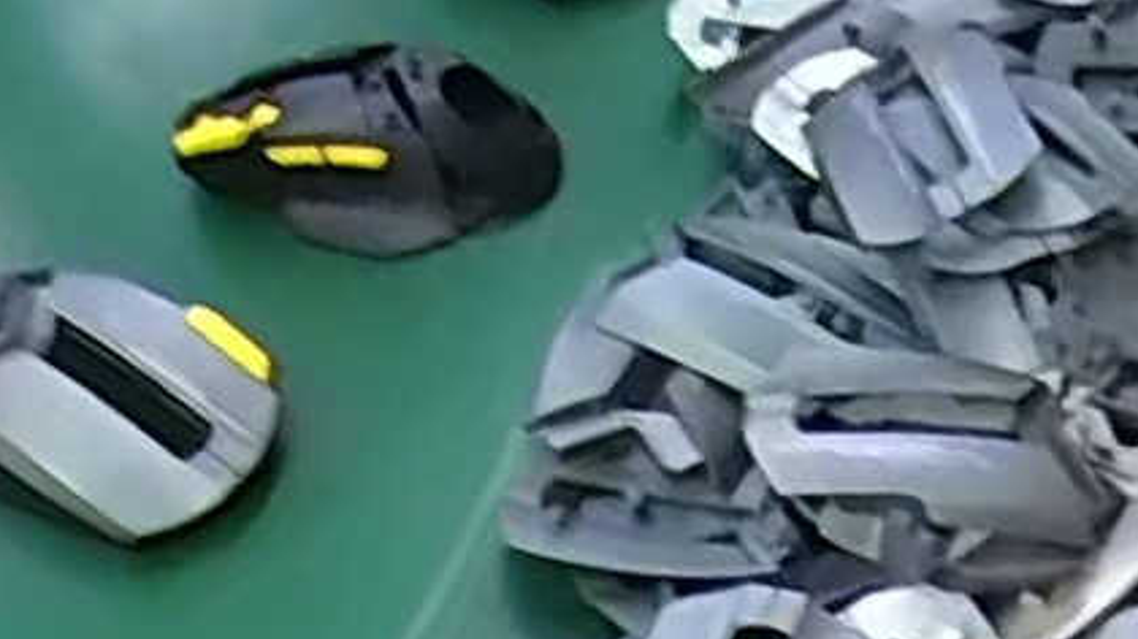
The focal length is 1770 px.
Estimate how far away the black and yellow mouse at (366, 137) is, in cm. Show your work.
Edge pixels: (194, 182), (537, 108)
True span ≈ 10.7 cm
Span in the image = √((537 − 194)² + (182 − 108)²) = 351 px
Depth = focal length × true span ÷ span in the image = 1770 × 10.7 ÷ 351 = 54.0 cm
